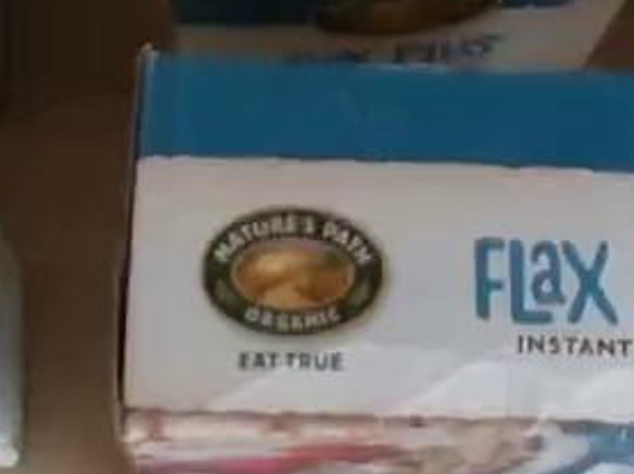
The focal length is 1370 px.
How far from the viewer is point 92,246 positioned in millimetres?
423

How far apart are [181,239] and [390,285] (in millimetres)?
35

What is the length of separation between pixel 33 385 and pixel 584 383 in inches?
9.22

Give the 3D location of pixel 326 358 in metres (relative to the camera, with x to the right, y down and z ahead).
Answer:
(0.001, 0.019, 0.219)

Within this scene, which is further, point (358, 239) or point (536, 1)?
point (536, 1)

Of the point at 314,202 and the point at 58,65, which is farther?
the point at 58,65

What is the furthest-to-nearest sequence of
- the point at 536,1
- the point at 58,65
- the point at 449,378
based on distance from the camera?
the point at 58,65 > the point at 536,1 > the point at 449,378

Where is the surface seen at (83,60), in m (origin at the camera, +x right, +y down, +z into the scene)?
(-0.074, -0.056, 0.435)

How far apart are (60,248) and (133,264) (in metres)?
0.206

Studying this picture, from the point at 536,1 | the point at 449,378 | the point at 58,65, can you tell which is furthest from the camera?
the point at 58,65

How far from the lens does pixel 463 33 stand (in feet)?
1.261

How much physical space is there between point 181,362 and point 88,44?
9.38 inches

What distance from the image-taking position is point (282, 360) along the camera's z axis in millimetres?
219

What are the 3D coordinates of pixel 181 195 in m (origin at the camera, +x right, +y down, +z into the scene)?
(-0.022, -0.007, 0.226)

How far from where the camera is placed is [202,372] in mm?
218

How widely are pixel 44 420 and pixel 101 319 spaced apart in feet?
0.115

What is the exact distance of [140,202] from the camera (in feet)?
0.740

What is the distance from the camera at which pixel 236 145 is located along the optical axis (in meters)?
0.228

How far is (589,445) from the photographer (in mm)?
232

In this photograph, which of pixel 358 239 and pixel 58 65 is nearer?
pixel 358 239

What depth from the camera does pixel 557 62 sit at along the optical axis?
41.8cm

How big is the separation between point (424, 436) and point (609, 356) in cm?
3.3

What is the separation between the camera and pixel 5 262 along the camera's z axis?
380 millimetres
